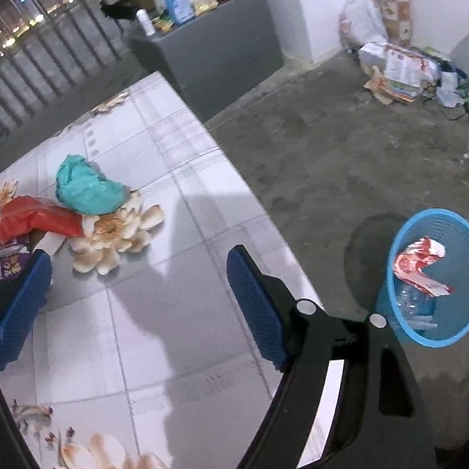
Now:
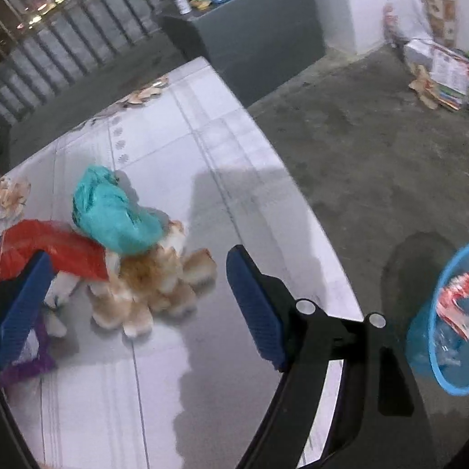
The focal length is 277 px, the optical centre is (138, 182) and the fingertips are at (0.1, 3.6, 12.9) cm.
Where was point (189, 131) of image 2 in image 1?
[146, 127]
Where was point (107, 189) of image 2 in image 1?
[83, 169]
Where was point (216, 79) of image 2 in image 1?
[167, 88]
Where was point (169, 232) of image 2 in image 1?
[130, 197]
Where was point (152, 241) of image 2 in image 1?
[117, 201]
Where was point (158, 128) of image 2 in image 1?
[121, 128]
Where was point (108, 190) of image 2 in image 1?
[84, 169]
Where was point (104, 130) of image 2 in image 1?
[78, 133]
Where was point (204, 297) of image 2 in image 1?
[157, 237]
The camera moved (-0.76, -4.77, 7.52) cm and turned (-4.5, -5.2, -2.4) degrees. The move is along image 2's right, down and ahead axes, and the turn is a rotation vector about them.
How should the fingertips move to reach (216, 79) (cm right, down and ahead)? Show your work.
In image 1: (167, 88)
Lens distortion: too large to triangulate
Estimated depth: about 31.1 cm
Right of the camera: about 9.5 cm
Down from the camera: about -12.5 cm
Offset = (right, down, depth) - fingertips = (9.5, -12.5, 31.1) - (0.1, 3.6, 12.9) = (9.4, -16.1, 18.2) cm
Between the fingers? no
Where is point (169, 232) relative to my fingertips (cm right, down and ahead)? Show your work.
In image 1: (130, 197)
Lens distortion: small
Without the rotation = (130, 197) rotated by (4.5, 5.2, 2.4) degrees = (155, 175)
Shift in y = 175 - 232 = -57 px
Pixels from centre = 175 - 182 = -7 px
Depth = (focal length * move down - pixels from centre * move ahead) / shift = (277 * (-4.77) - (-7) * 7.52) / (-57) = (-1321.29 - (-52.64)) / (-57) = -1268.65 / (-57) = 22.3 cm
Right of the camera = (x - centre x) * depth / focal length = (169 - 138) * 22.3 / 277 = 2.5 cm
Down from the camera = (y - centre y) * depth / focal length = (232 - 182) * 22.3 / 277 = 4.0 cm
Offset = (right, down, depth) - fingertips = (2.5, 4.0, 22.3) - (0.1, 3.6, 12.9) = (2.4, 0.4, 9.4) cm
Between the fingers? no
